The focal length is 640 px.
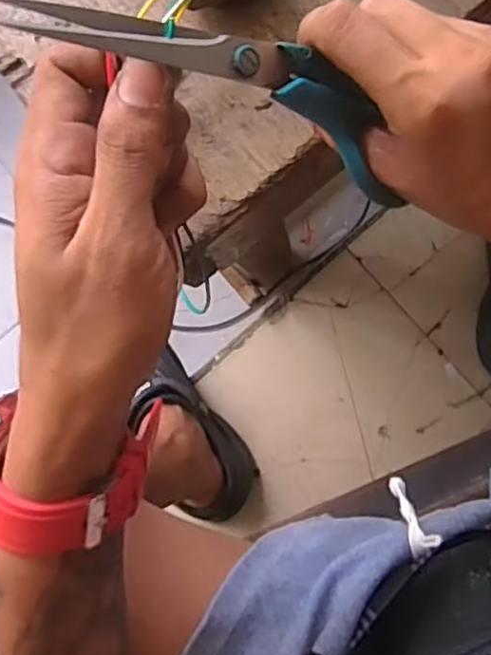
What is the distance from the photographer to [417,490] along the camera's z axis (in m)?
0.57

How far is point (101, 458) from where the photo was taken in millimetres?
259

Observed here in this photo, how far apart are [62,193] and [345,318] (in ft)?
2.08

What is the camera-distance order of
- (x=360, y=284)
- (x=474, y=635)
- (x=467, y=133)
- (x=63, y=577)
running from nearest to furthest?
(x=467, y=133) → (x=63, y=577) → (x=474, y=635) → (x=360, y=284)

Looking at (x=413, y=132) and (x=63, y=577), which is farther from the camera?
(x=63, y=577)

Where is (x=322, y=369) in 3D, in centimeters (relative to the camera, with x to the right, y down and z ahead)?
(9.7, 4.5, 82.1)

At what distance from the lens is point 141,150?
0.678 feet

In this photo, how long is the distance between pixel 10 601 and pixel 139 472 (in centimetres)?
6.0

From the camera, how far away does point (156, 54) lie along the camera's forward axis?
20.4 centimetres

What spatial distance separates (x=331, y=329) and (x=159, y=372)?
0.22 metres

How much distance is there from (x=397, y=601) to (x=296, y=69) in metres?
0.31

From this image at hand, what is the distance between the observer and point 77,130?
21.5cm

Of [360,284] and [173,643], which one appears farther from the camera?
[360,284]

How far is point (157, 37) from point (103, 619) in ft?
0.75

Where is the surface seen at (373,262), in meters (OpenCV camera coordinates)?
(0.166, -0.087, 0.818)

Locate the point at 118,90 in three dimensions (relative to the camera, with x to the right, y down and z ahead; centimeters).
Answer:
(-4.3, -8.0, 21.0)

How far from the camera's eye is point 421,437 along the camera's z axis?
2.655ft

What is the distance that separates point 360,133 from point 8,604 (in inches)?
8.72

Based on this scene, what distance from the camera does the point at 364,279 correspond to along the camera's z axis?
2.686 ft

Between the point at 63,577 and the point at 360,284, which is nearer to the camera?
the point at 63,577

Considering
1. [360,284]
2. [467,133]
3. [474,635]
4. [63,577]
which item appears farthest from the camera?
[360,284]

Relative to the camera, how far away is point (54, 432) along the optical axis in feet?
0.78

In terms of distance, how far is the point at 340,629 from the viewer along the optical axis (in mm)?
411
